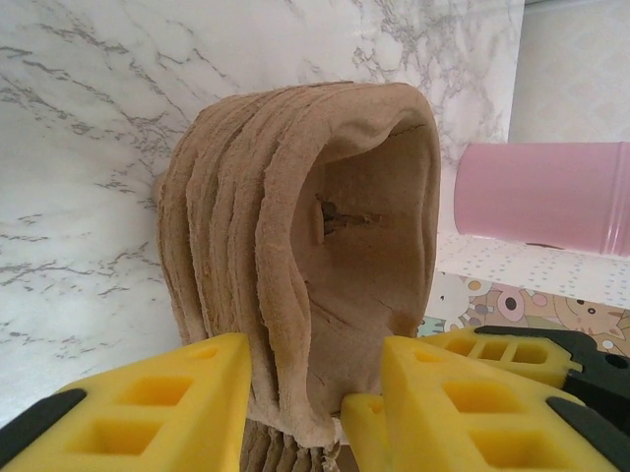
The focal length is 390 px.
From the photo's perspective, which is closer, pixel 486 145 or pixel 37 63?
pixel 37 63

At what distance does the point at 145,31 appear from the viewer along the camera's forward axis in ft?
0.423

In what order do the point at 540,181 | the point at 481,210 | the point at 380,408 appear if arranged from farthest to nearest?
1. the point at 481,210
2. the point at 540,181
3. the point at 380,408

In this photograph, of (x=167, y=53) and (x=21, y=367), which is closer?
(x=21, y=367)

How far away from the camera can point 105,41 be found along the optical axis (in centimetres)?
12.0

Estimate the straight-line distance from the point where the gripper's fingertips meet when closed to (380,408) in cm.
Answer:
4.2

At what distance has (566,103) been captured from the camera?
586 millimetres

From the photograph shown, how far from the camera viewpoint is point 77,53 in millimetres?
114

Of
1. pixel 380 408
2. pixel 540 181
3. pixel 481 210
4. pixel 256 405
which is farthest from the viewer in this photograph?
pixel 481 210

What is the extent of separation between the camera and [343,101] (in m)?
0.094

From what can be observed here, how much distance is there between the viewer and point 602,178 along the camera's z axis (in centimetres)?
33.5

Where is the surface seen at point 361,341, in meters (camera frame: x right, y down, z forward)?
(0.018, 0.040, 0.145)

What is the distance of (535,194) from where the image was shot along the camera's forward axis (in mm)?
367

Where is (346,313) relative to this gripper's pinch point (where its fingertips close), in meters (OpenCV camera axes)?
(0.012, 0.002, 0.058)

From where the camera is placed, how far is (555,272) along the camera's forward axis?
0.268 metres

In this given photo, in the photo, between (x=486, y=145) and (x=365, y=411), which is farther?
(x=486, y=145)

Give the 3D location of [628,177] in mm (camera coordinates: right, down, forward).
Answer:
(268, -48, 324)

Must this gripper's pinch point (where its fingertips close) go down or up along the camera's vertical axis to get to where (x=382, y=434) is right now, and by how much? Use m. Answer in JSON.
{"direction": "down", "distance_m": 0.028}

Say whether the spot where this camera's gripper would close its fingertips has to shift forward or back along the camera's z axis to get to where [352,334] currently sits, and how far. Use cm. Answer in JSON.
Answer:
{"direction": "forward", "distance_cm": 5.1}

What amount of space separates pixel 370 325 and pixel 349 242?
3.6 centimetres

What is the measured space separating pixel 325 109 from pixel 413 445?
0.072 metres

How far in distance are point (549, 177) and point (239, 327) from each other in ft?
1.216

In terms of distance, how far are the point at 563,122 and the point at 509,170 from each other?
300 millimetres

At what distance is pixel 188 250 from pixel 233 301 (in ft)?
0.067

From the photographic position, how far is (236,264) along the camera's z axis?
0.087 metres

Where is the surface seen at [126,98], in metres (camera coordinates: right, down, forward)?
(-0.062, -0.045, 0.127)

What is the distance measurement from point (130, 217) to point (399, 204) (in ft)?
0.330
